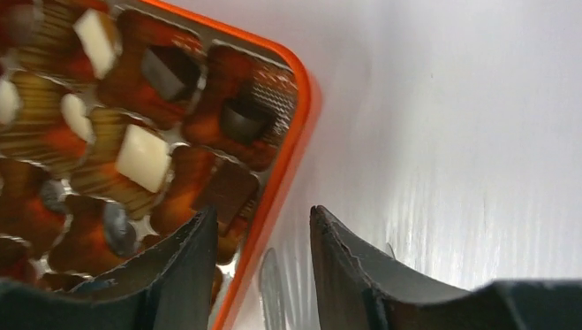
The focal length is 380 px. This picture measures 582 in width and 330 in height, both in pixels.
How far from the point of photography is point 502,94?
7.25 inches

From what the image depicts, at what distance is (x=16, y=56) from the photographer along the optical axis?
0.564 feet

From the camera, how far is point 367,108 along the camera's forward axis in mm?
194

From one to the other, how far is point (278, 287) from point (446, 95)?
0.132 meters

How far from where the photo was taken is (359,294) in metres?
0.067

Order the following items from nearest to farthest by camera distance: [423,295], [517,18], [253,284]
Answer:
[423,295] < [517,18] < [253,284]

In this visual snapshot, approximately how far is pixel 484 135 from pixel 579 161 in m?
0.043

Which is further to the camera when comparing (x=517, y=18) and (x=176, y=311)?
(x=517, y=18)

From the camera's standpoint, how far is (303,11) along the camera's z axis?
19.3 cm

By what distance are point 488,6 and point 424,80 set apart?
42mm

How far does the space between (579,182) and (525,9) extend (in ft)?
0.273

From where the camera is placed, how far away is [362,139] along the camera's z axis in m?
0.196

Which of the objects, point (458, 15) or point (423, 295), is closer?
point (423, 295)

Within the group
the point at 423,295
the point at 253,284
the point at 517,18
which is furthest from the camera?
the point at 253,284

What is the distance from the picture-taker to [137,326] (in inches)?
2.03

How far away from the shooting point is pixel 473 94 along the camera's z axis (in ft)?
0.611

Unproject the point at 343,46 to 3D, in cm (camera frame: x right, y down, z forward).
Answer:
(2.6, -5.9, 19.2)

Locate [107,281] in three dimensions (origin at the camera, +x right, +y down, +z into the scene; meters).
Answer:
(-0.037, 0.023, 0.074)

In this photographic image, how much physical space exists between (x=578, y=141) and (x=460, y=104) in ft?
0.176

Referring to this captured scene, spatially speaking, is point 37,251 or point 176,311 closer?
point 176,311

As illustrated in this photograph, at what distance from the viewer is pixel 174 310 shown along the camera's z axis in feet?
0.233

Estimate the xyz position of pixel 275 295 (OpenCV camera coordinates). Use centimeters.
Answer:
(-0.9, 7.3, 21.3)

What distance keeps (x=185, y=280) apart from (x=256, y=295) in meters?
0.142
